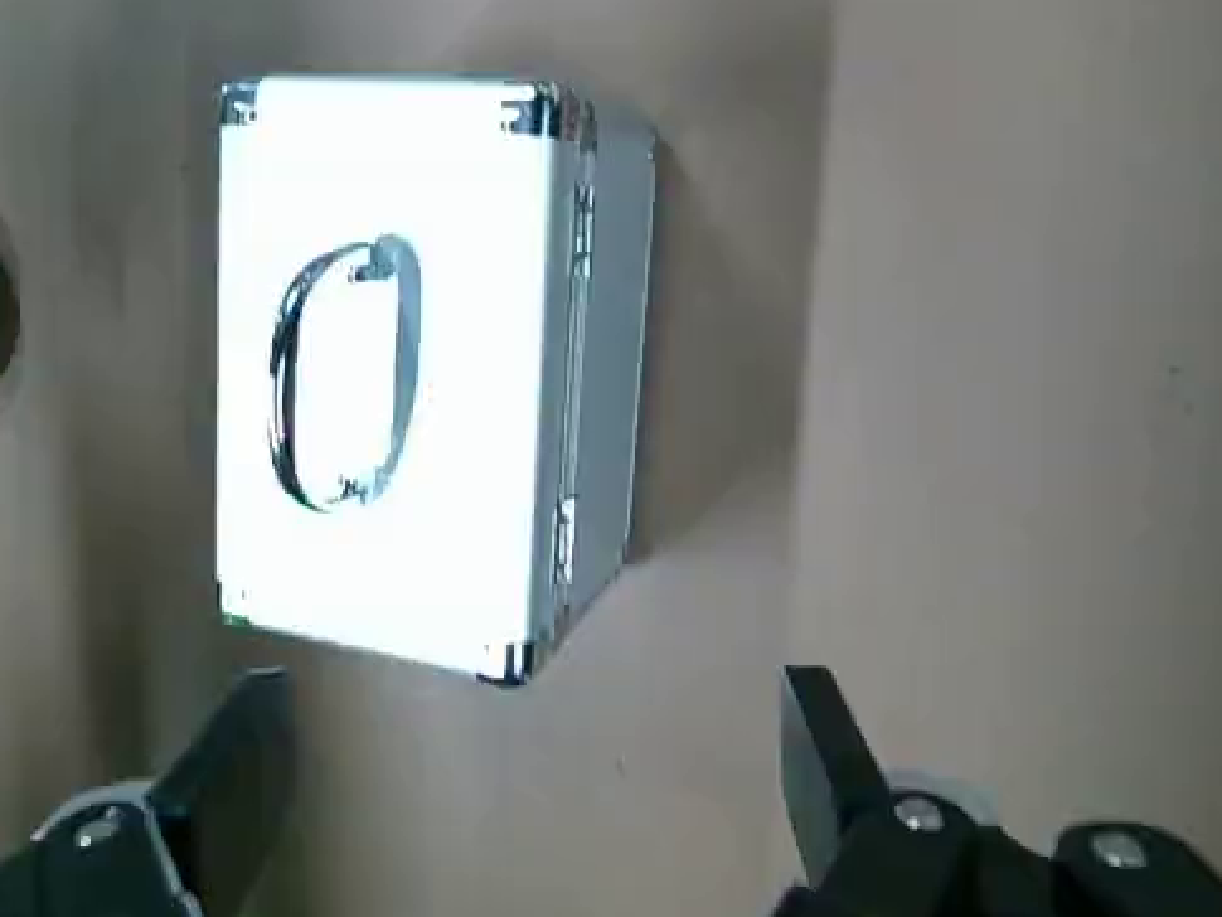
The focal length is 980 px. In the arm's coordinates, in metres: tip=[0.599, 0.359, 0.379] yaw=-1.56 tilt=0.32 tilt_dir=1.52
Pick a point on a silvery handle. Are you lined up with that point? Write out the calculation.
Silvery handle: at (406, 381)
Going straight down, the gripper lands at: (809, 387)
Offset right in the picture: about -0.145 m
Offset up in the picture: about 0.018 m
Picture right, in the arm's axes = (cos(yaw), sin(yaw)) = (cos(-1.56), sin(-1.56)) = (0.011, -1.000)
Picture up, in the arm's axes = (-sin(yaw), cos(yaw)) = (1.000, 0.011)
Move = offset right * picture right + offset up * picture up = -0.145 * (0.011, -1.000) + 0.018 * (1.000, 0.011) = (0.016, 0.145) m
Goal = tip + move = (0.599, 0.359) + (0.016, 0.145) = (0.615, 0.504) m
Distance to move = sqrt(0.016^2 + 0.145^2) = 0.146 m
Lined up (within 0.02 m)? 0.146 >= 0.02, so no
